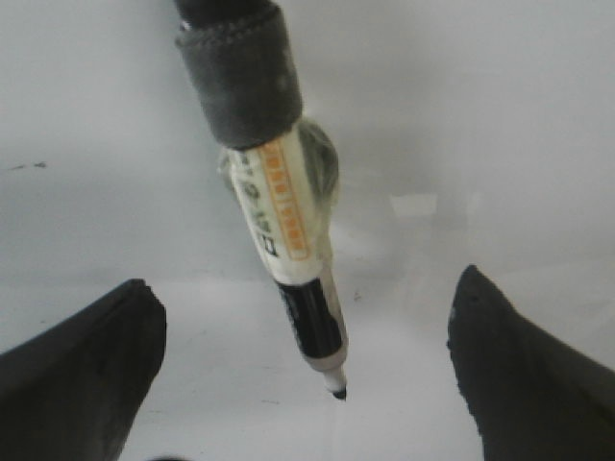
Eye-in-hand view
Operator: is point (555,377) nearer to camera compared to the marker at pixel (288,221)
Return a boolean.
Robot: true
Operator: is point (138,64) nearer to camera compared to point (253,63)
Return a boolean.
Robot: false
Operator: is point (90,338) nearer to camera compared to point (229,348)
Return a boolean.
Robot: true
